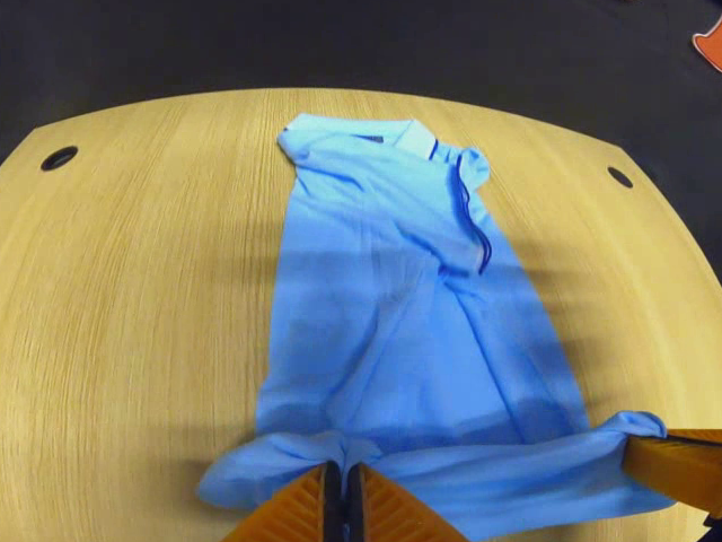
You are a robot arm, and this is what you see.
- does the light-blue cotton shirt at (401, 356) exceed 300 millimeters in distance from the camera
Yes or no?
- No
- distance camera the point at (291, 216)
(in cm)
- 26.6 centimeters
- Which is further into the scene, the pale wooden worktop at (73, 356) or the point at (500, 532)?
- The pale wooden worktop at (73, 356)
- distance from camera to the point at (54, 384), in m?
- 0.158 meters
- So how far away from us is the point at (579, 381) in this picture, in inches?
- 7.8 inches
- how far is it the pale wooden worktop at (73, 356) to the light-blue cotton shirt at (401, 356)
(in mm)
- 210 millimeters
